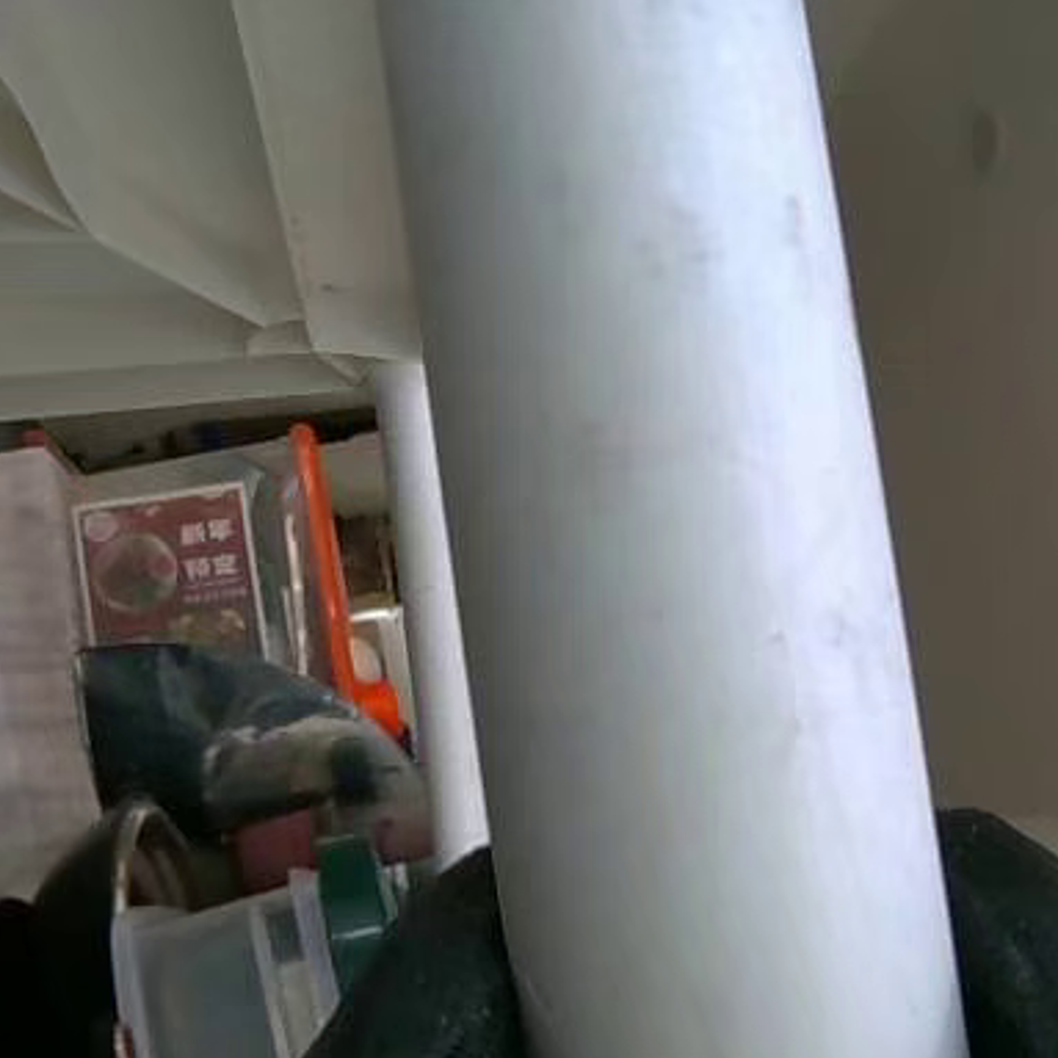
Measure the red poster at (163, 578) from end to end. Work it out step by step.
True size ≈ 15.6 cm
Edge pixels: (87, 588), (254, 567)
Size in the image = √((254 − 87)² + (588 − 567)²) = 168 px
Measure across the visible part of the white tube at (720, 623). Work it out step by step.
True size ≈ 2.9 cm
Edge pixels: (468, 659), (897, 599)
Size in the image = √((897 − 468)² + (659 − 599)²) = 433 px
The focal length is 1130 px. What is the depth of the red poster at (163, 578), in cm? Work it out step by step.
Depth = focal length × true size ÷ size in the image = 1130 × 15.6 ÷ 168 = 104.9 cm
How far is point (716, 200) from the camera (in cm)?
6.7
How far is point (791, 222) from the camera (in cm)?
6.9
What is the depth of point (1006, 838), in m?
0.080
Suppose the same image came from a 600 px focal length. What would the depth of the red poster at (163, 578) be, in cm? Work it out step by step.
Depth = focal length × true size ÷ size in the image = 600 × 15.6 ÷ 168 = 55.7 cm
